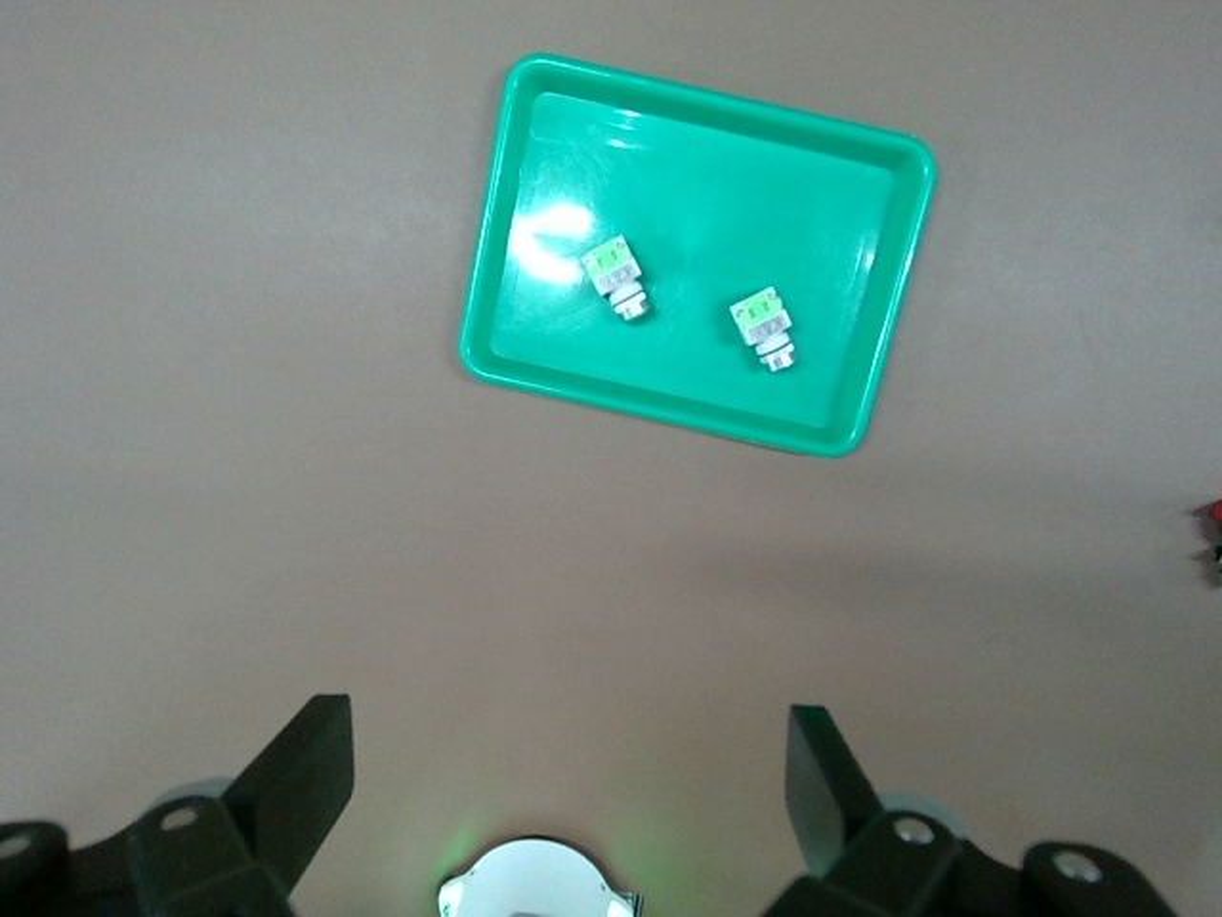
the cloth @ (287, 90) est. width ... Cloth not found
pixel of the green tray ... (842, 213)
